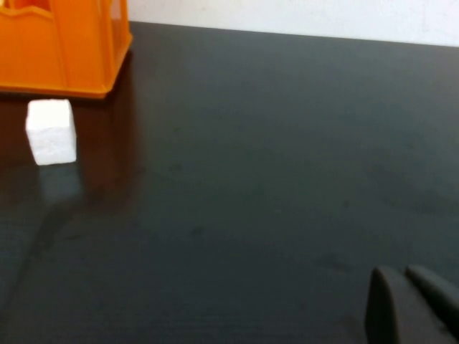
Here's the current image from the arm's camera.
<question>The white cube seen at (51,132): how long?</question>
<answer>5 cm</answer>
<question>How much distance separates the camera from the white cube seen at (51,132)?</question>
<answer>30 cm</answer>
